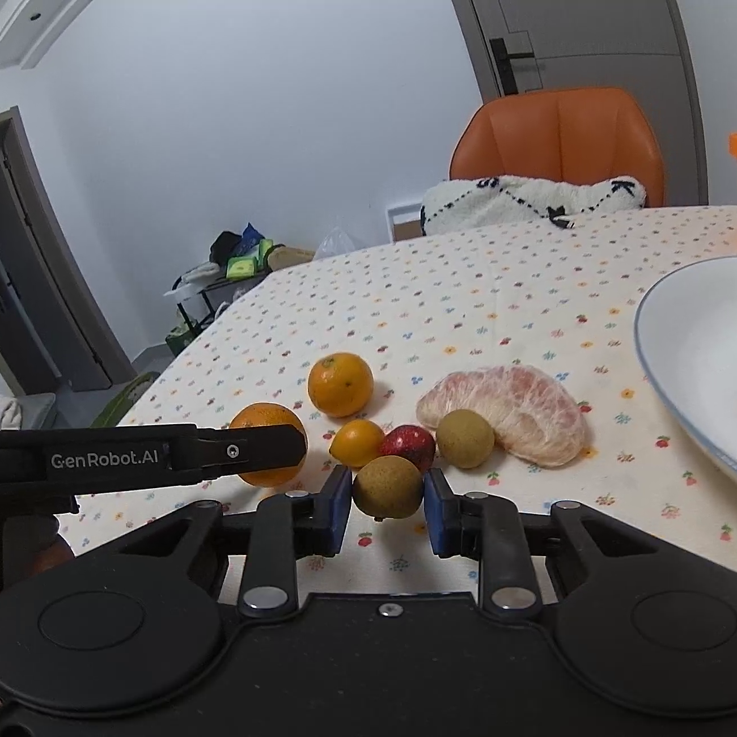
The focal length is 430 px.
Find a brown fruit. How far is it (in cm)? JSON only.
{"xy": [389, 482], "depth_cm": 12.8}
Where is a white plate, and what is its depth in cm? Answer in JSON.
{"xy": [711, 321], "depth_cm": 19.3}
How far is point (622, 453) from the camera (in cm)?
16.7
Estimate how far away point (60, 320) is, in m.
2.178
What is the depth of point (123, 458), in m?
0.104
